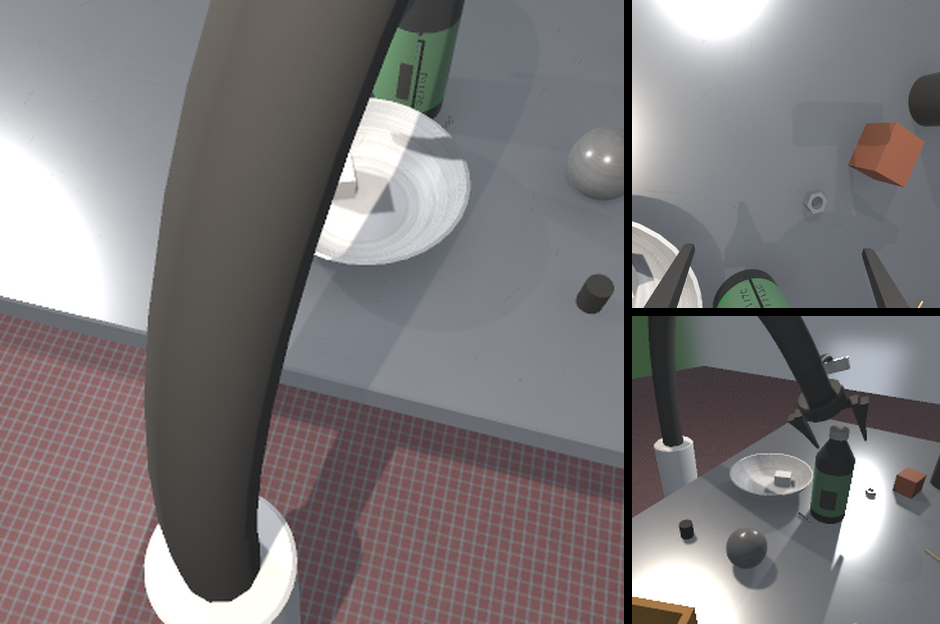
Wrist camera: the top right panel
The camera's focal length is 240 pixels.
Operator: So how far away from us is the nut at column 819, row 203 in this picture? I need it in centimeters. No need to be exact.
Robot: Approximately 24 centimeters.
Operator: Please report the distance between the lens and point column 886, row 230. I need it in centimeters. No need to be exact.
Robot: Close to 29 centimeters.
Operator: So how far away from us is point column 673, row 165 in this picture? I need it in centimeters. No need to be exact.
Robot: Roughly 19 centimeters from the viewpoint.
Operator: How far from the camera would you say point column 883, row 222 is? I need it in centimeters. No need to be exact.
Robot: It's 28 centimeters away.
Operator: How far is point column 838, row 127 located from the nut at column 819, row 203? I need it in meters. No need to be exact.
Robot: ~0.08 meters
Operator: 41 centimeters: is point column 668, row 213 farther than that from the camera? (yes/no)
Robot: No
